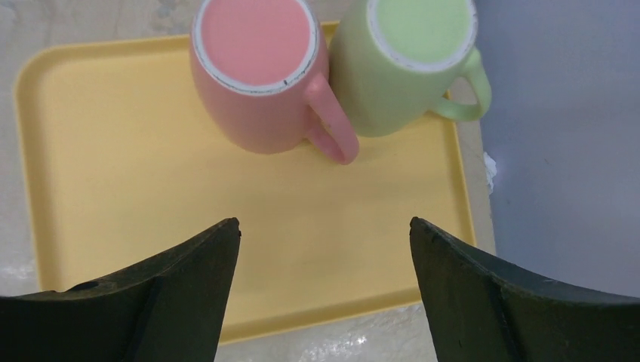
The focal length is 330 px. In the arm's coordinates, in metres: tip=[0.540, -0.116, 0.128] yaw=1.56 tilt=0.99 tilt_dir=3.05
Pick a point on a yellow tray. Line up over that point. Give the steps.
Yellow tray: pixel (113, 166)
Where the gripper would land: (306, 242)
Error right in the picture ~ -0.140 m
Error up in the picture ~ 0.053 m
Picture right, in the arm's axes = (cos(yaw), sin(yaw)) = (cos(1.56), sin(1.56)) = (0.011, 1.000)
Picture up, in the arm's axes = (-sin(yaw), cos(yaw)) = (-1.000, 0.011)
Move = error right * picture right + error up * picture up = -0.140 * (0.011, 1.000) + 0.053 * (-1.000, 0.011) = (-0.055, -0.139) m
Goal = tip + move = (0.540, -0.116) + (-0.055, -0.139) = (0.485, -0.255) m
Length of the move = sqrt((-0.055)**2 + (-0.139)**2) = 0.149 m
Lined up already (within 0.02 m)? 0.149 >= 0.02, so no
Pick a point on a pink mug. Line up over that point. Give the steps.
Pink mug: pixel (256, 75)
Where the gripper would land: (306, 242)
Error right in the picture ~ -0.031 m
Error up in the picture ~ 0.075 m
Picture right, in the arm's axes = (cos(yaw), sin(yaw)) = (cos(1.56), sin(1.56)) = (0.011, 1.000)
Picture up, in the arm's axes = (-sin(yaw), cos(yaw)) = (-1.000, 0.011)
Move = error right * picture right + error up * picture up = -0.031 * (0.011, 1.000) + 0.075 * (-1.000, 0.011) = (-0.075, -0.030) m
Goal = tip + move = (0.540, -0.116) + (-0.075, -0.030) = (0.465, -0.146) m
Length of the move = sqrt((-0.075)**2 + (-0.030)**2) = 0.081 m
Lined up already (within 0.02 m)? 0.081 >= 0.02, so no
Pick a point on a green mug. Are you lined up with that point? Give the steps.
Green mug: pixel (407, 68)
Where the gripper would land: (306, 242)
Error right in the picture ~ 0.041 m
Error up in the picture ~ 0.084 m
Picture right, in the arm's axes = (cos(yaw), sin(yaw)) = (cos(1.56), sin(1.56)) = (0.011, 1.000)
Picture up, in the arm's axes = (-sin(yaw), cos(yaw)) = (-1.000, 0.011)
Move = error right * picture right + error up * picture up = 0.041 * (0.011, 1.000) + 0.084 * (-1.000, 0.011) = (-0.084, 0.042) m
Goal = tip + move = (0.540, -0.116) + (-0.084, 0.042) = (0.456, -0.074) m
Length of the move = sqrt((-0.084)**2 + 0.042**2) = 0.094 m
Lined up (within 0.02 m)? 0.094 >= 0.02, so no
